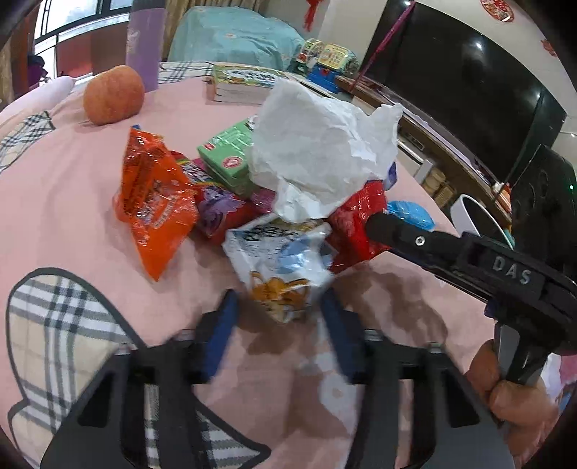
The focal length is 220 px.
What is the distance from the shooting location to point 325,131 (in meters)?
0.102

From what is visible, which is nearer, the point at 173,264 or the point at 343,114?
the point at 343,114

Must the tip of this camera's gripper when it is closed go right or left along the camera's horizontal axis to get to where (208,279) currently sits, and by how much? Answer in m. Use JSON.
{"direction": "left", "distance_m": 0.041}

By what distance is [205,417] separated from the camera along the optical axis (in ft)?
0.258

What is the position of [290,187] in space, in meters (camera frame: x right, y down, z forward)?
(0.006, -0.024, 0.105)

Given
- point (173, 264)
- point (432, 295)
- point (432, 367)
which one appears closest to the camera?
point (432, 367)

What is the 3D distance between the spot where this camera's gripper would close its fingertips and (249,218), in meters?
0.051

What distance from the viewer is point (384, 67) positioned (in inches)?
37.18

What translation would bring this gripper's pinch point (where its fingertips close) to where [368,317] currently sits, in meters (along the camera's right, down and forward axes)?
(0.062, 0.020, 0.006)

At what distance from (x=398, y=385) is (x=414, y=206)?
21.7 cm

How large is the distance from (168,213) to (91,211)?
3.43 inches

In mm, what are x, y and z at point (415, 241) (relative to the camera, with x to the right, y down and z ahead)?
(73, 3, 101)

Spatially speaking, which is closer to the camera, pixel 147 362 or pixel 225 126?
pixel 147 362

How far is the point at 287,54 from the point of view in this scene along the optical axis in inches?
48.45

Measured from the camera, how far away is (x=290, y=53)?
1.233 m

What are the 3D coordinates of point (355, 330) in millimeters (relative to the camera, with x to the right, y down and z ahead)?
(31, 37, 80)

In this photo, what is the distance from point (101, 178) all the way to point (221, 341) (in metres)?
0.178

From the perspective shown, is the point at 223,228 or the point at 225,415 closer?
the point at 225,415

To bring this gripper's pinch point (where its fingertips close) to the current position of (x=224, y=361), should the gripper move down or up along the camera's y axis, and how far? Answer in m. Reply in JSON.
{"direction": "down", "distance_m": 0.030}

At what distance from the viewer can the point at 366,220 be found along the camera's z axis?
12.4cm

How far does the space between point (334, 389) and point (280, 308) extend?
6.1 centimetres

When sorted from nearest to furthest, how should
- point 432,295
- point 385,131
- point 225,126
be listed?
point 385,131 < point 432,295 < point 225,126

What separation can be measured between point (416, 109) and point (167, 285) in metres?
1.403

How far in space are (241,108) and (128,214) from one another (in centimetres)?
24.4

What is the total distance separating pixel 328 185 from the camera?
10.5cm

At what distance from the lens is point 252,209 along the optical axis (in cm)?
14.4

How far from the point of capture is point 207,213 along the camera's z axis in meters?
0.131
